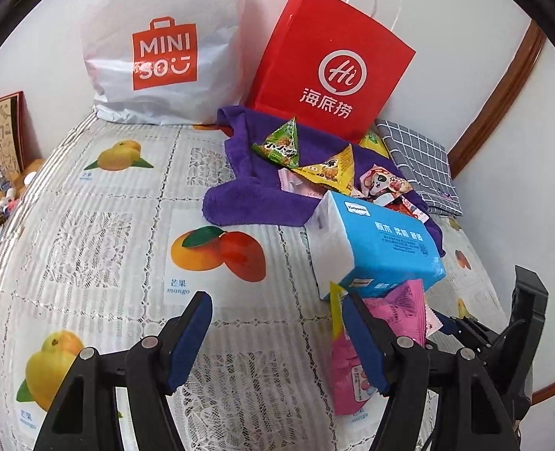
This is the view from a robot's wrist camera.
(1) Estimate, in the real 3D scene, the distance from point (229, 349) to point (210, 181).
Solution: roughly 0.174 metres
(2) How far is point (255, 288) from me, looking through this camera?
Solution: roughly 0.185 metres
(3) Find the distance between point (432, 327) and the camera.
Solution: roughly 0.199 metres
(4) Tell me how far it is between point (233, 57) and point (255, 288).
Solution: roughly 0.295 metres
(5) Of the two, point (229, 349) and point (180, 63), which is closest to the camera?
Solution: point (229, 349)
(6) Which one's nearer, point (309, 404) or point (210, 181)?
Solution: point (309, 404)
